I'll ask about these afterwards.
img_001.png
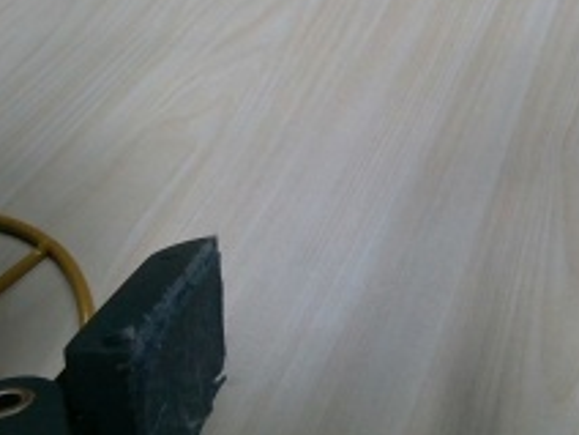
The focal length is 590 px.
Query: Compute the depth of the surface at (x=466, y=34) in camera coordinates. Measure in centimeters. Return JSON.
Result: {"result_cm": 27.8}
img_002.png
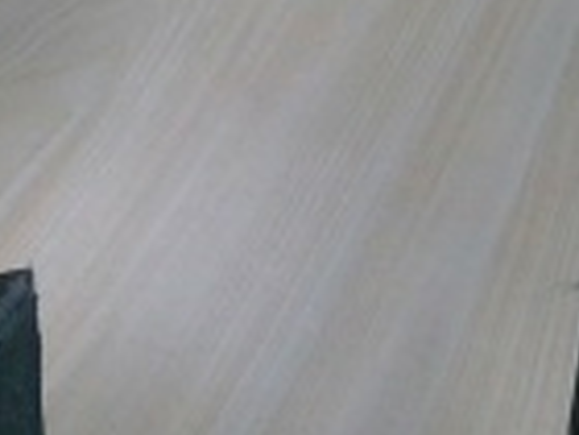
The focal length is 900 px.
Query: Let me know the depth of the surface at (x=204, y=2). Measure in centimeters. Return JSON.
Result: {"result_cm": 29.2}
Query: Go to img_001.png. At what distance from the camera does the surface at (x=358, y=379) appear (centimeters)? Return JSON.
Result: {"result_cm": 18.0}
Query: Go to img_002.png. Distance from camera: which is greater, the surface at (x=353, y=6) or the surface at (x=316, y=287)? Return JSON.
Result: {"result": "surface at (x=353, y=6)"}
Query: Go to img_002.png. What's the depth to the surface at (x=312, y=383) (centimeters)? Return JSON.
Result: {"result_cm": 19.9}
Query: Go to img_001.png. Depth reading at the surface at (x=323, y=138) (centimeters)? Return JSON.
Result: {"result_cm": 25.0}
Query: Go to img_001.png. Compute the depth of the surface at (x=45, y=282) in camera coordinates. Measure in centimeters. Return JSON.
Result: {"result_cm": 22.7}
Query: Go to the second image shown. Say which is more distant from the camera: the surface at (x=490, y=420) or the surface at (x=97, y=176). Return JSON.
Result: {"result": "surface at (x=97, y=176)"}
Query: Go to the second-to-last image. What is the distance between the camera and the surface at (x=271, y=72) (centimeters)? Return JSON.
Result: {"result_cm": 28.4}
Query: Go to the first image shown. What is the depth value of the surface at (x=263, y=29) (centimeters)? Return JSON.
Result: {"result_cm": 30.8}
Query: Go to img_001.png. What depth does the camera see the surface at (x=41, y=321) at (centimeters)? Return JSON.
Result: {"result_cm": 21.7}
